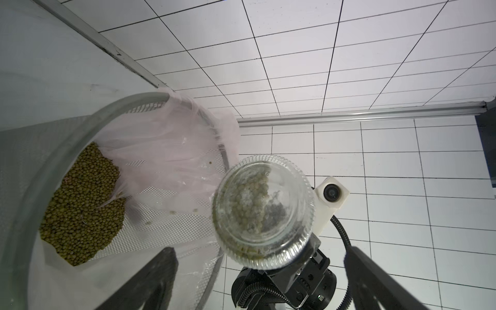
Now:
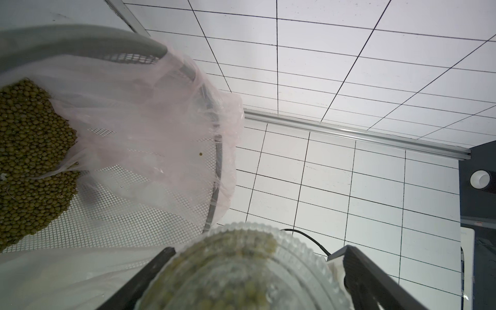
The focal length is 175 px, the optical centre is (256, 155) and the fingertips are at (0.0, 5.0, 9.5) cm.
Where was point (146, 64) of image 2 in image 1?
[158, 108]
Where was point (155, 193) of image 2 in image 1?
[183, 201]
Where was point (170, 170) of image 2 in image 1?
[190, 180]
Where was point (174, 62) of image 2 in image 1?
[175, 101]
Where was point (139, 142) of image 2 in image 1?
[163, 164]
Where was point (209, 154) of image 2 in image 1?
[217, 162]
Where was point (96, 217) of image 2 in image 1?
[143, 230]
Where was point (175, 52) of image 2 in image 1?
[175, 94]
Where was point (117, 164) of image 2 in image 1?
[151, 186]
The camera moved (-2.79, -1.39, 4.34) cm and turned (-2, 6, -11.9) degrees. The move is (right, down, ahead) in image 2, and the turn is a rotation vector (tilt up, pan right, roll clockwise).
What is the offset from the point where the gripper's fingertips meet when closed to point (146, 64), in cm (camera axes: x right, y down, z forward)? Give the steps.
In image 1: (158, 108)
Lens distortion: small, but non-square pixels can throw off triangulation
Depth by eye ≈ 10.0 cm
Right of the camera ≈ -6.3 cm
Down from the camera ≈ -4.9 cm
Offset = (right, down, depth) − fingertips = (-6.3, -4.9, 10.0) − (0.0, 5.0, 9.5) = (-6.3, -9.9, 0.5) cm
Would the fingertips close on that exact spot? no
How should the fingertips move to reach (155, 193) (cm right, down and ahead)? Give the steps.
In image 1: (183, 201)
Lens distortion: small
With the camera's turn undone = (183, 201) rotated by (2, -6, 11.9) degrees = (153, 178)
Disparity in y = 178 − 193 = -15 px
Pixels from centre = 178 − 155 = 23 px
Depth = (focal length × move down − pixels from centre × move ahead) / disparity = (175 × (-1.39) − 23 × 4.34) / (-15) = (-243.25 − 99.82) / (-15) = -343.07 / (-15) = 22.9 cm
Right of the camera ≈ -13.3 cm
Down from the camera ≈ 4.6 cm
Offset = (right, down, depth) − fingertips = (-13.3, 4.6, 22.9) − (0.0, 5.0, 9.5) = (-13.3, -0.4, 13.4) cm
Would the fingertips close on that exact spot? no
